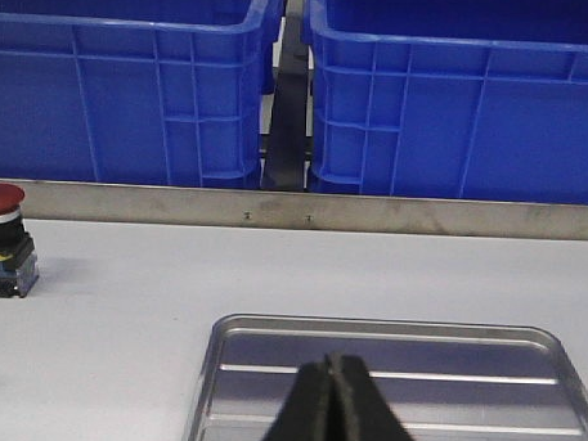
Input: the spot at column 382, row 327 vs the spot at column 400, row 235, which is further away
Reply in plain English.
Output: Depth comparison of the spot at column 382, row 327 and the spot at column 400, row 235: the farther is the spot at column 400, row 235.
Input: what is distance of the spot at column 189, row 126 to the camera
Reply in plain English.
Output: The range from the camera to the spot at column 189, row 126 is 552mm.
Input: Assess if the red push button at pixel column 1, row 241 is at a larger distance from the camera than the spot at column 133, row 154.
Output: No.
